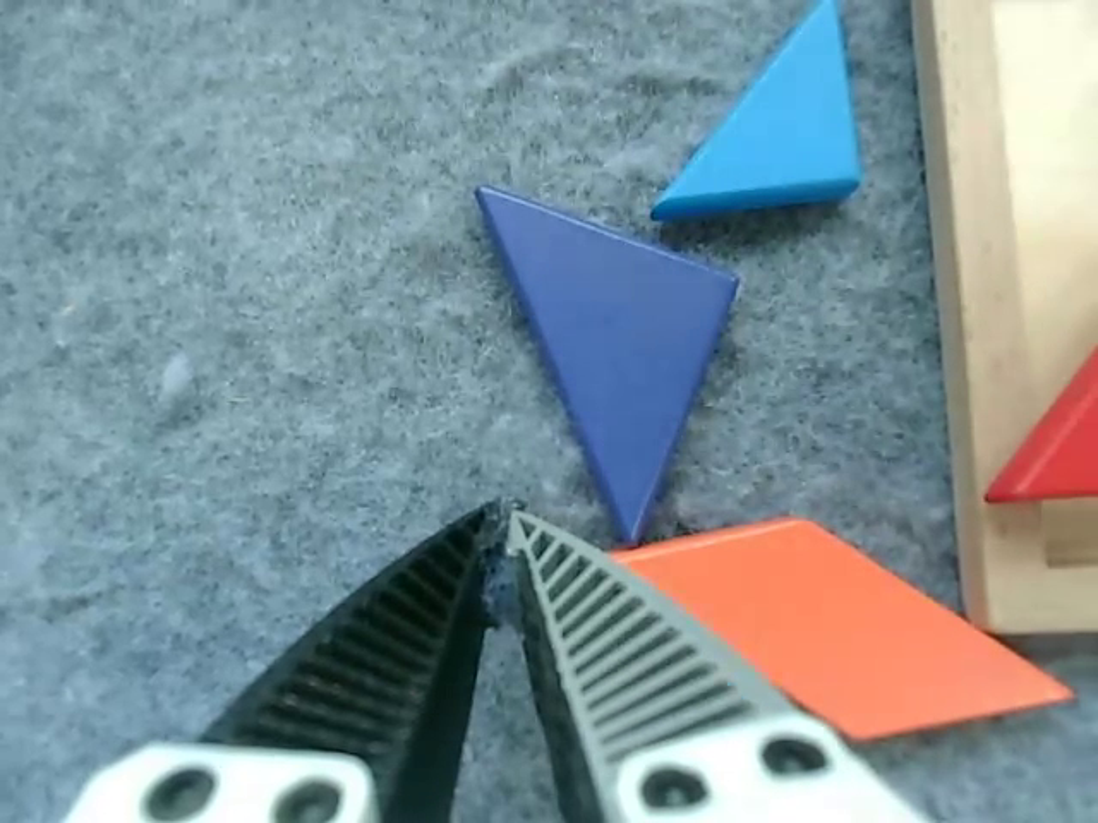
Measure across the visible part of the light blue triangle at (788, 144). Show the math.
Physical span ≈ 2.4 cm
Endpoints: (737, 103), (850, 193)
Span in pixels = √((850 − 737)² + (193 − 103)²) = 144 px
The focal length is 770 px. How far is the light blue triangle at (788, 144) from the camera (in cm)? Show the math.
Depth = focal length × physical span ÷ span in pixels = 770 × 2.4 ÷ 144 = 12.8 cm
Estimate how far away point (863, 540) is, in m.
0.13
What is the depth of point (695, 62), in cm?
13.8
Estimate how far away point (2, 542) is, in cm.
14.2
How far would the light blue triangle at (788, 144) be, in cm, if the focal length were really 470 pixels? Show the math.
Depth = focal length × physical span ÷ span in pixels = 470 × 2.4 ÷ 144 = 7.8 cm
